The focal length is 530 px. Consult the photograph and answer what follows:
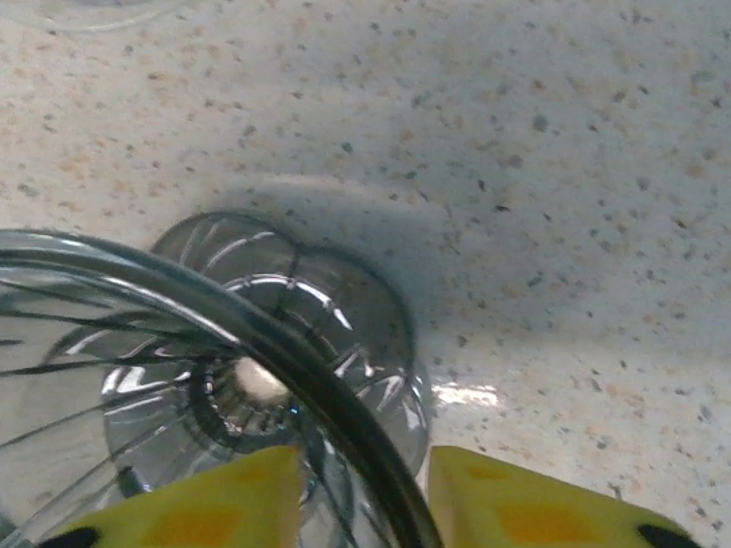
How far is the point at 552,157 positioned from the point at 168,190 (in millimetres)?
99

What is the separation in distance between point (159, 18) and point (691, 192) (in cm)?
13.6

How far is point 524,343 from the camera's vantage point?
137 millimetres

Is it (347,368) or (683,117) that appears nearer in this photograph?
(683,117)

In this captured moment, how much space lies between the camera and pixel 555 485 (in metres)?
0.073

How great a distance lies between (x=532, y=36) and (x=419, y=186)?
0.042m

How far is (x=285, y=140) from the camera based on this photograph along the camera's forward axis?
134 millimetres

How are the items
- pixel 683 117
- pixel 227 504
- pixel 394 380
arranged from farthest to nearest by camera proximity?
pixel 394 380 → pixel 683 117 → pixel 227 504

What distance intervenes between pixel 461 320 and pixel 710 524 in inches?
3.41

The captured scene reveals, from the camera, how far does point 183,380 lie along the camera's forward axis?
0.152 meters

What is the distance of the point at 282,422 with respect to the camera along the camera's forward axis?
151 millimetres

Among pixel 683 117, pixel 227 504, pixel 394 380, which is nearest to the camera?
pixel 227 504

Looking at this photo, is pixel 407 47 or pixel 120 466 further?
pixel 120 466

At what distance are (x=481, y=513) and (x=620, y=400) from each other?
8.7cm

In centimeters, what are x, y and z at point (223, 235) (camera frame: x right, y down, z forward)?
(-3.8, -1.0, 14.2)

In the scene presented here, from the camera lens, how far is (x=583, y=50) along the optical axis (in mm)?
119

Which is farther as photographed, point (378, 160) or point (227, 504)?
point (378, 160)

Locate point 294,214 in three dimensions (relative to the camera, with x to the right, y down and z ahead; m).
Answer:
(-0.019, -0.016, 0.138)

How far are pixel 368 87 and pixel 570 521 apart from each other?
0.101 m

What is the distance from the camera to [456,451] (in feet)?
0.282

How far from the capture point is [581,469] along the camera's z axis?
142mm

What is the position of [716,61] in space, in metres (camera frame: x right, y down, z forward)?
(0.077, -0.047, 0.116)

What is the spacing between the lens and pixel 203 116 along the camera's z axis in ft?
0.445
